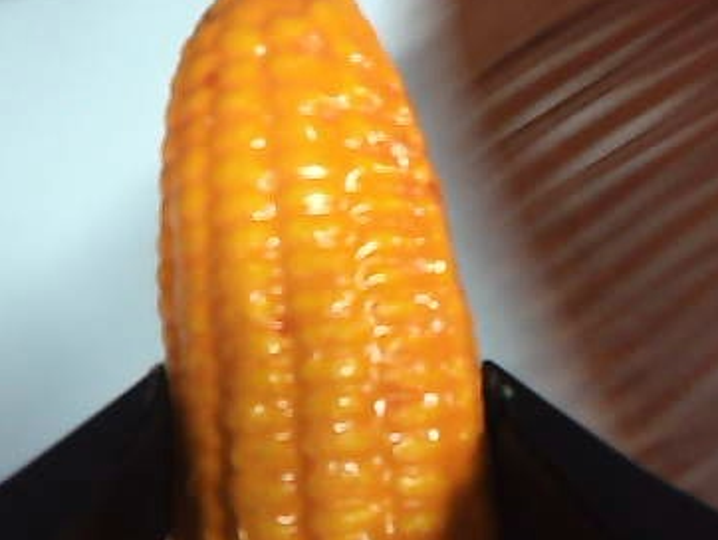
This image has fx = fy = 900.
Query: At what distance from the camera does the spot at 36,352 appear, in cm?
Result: roughly 37.7 cm
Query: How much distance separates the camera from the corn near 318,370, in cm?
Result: roughly 10.7 cm
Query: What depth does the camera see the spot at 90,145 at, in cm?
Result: roughly 43.5 cm
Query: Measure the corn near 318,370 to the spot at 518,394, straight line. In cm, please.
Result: roughly 2.9 cm
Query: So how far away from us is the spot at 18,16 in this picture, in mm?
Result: roughly 459 mm
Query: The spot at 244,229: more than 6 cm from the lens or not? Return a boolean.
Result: true
